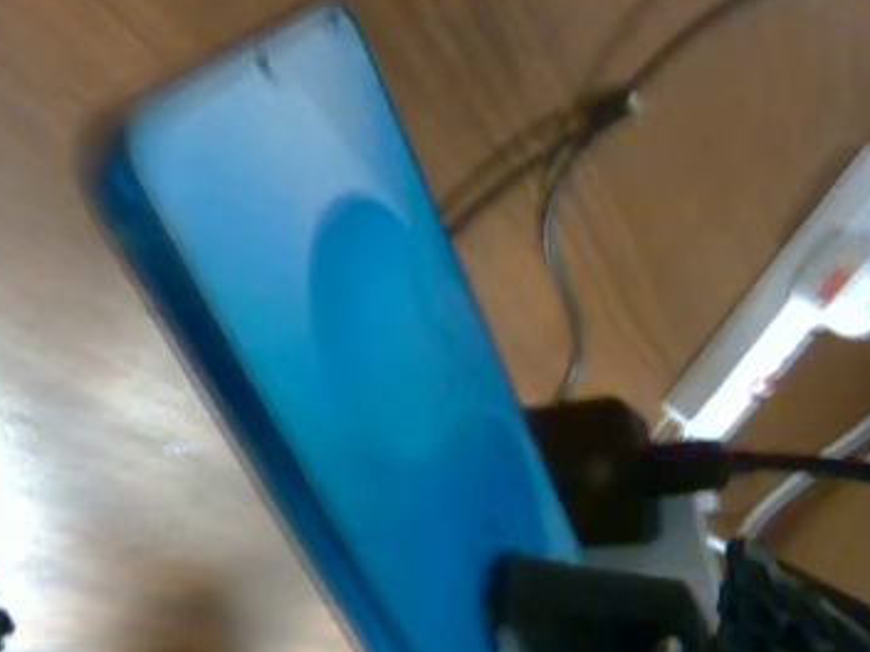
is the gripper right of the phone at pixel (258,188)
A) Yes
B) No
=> A)
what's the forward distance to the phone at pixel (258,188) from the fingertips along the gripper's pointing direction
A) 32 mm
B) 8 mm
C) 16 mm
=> A)
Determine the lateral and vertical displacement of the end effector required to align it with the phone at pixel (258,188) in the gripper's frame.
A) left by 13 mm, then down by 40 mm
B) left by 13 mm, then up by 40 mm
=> B)
